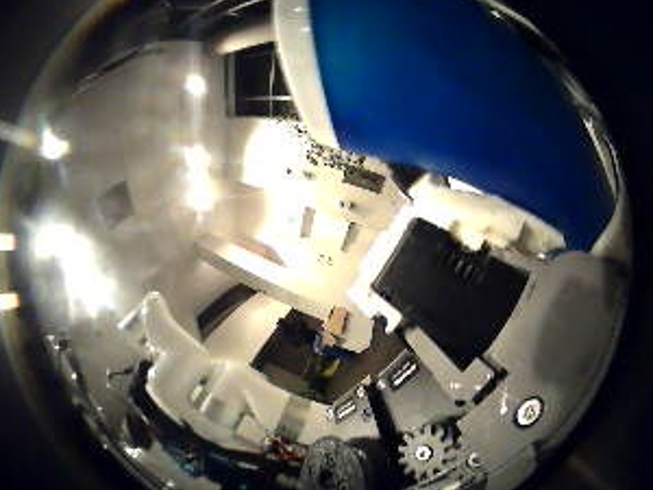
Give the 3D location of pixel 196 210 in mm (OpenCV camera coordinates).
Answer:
(-2883, -770, 3047)

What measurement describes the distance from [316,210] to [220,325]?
3.834 m

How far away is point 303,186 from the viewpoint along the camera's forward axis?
10.230 feet

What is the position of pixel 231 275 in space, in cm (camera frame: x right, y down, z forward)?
(-221.5, 71.1, 351.9)

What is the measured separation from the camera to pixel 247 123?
2762 millimetres

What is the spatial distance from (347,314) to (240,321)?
296.6 centimetres

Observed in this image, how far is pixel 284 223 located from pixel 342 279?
1.856m

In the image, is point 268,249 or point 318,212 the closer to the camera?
point 318,212

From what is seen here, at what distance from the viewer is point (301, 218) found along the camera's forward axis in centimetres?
354.8

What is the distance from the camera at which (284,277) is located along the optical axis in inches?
127.26

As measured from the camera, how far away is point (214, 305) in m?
4.255

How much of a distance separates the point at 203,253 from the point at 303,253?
8.480ft

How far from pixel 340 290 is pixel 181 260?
366.3cm

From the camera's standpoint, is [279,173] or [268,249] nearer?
[279,173]

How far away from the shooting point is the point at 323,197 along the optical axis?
3.117 meters

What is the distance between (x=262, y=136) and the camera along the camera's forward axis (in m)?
2.815

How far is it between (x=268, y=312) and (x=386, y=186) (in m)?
4.163

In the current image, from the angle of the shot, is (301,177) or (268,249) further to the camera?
(268,249)

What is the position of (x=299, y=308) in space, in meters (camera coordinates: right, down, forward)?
(-0.546, 1.256, 3.143)

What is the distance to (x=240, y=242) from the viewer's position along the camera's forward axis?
432.7 cm

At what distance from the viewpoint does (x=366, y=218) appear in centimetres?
307.1
